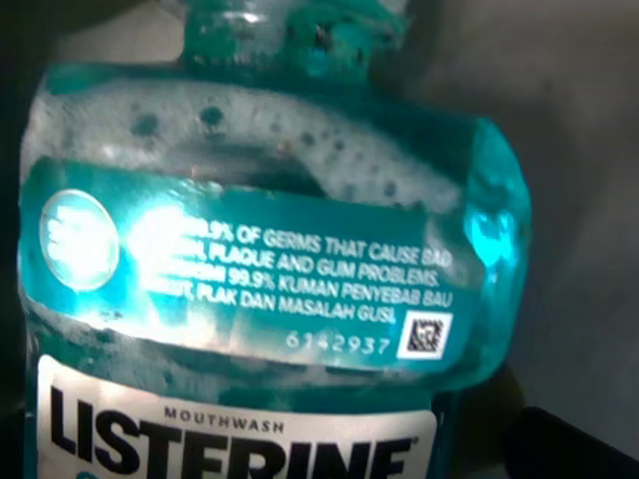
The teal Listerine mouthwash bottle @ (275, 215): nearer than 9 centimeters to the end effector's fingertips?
yes
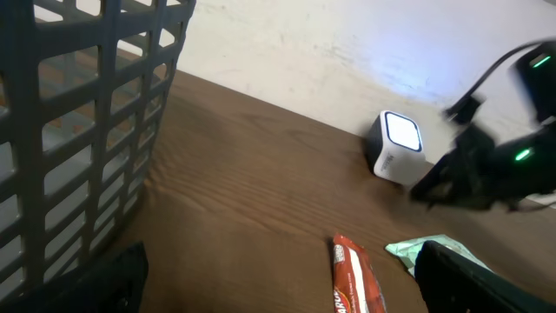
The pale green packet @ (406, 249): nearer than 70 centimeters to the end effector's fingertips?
yes
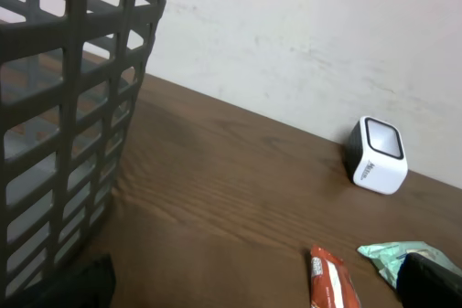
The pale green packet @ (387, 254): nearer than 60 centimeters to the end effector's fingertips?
yes
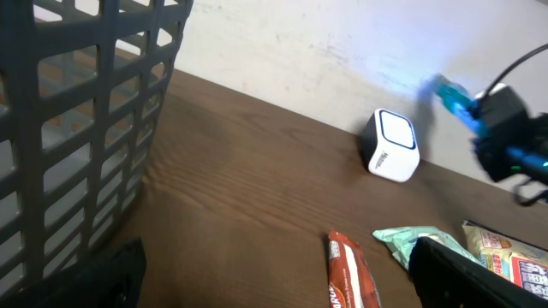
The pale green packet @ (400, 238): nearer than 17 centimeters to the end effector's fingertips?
no
